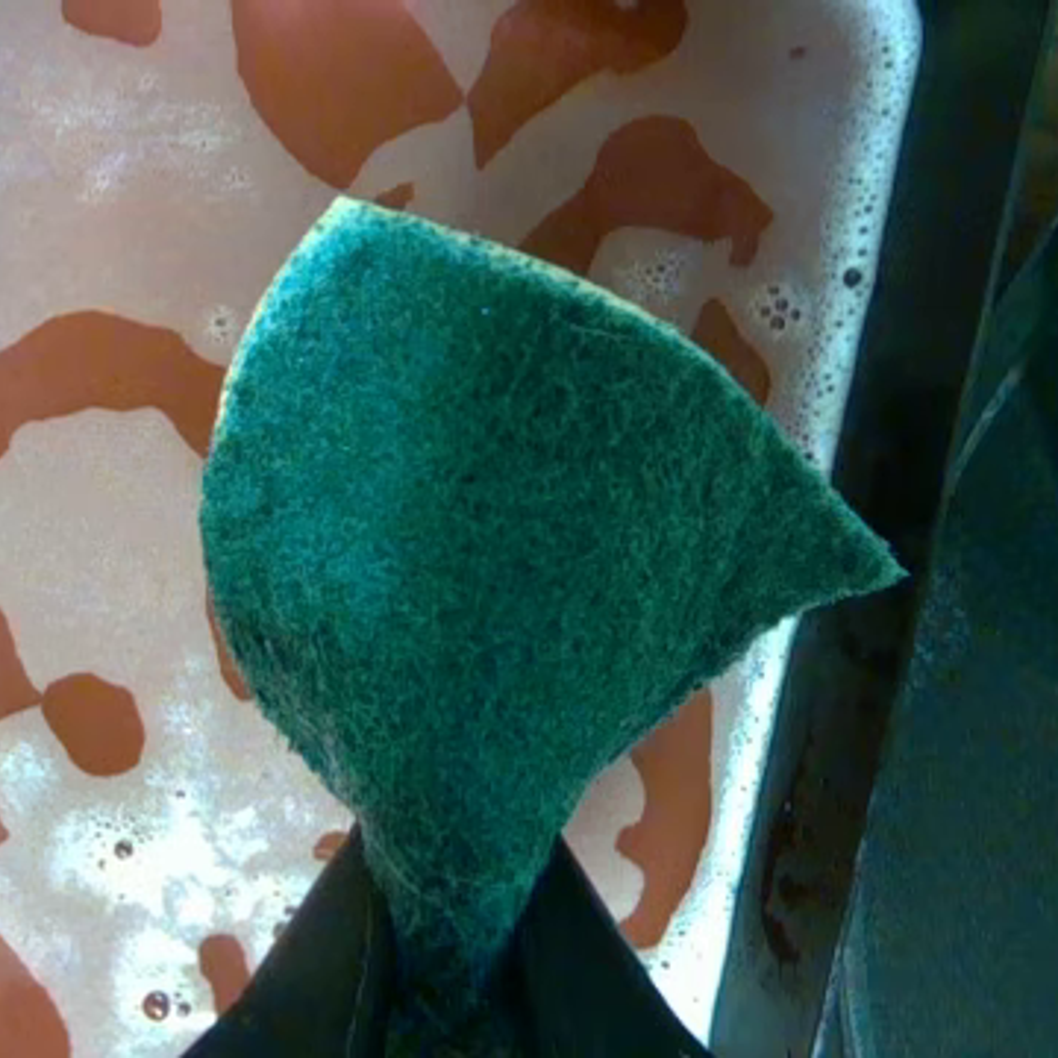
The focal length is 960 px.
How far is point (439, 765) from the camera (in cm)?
7.6
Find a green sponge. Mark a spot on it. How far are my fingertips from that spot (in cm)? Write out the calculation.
Where the fingertips would meet: pixel (443, 868), depth ≈ 9.5 cm
Green sponge: pixel (518, 515), depth ≈ 7.8 cm
Ahead = object depth − fingertip depth = 7.8 − 9.5 = -1.7 cm
Right of the fingertips ≈ 0.6 cm
Down from the fingertips ≈ -3.5 cm
Straight-line distance = √(ahead² + right² + down²) = √((-1.7)² + 0.6² + (-3.5)²) = 3.9 cm
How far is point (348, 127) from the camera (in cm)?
16.1
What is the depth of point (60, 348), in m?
0.161
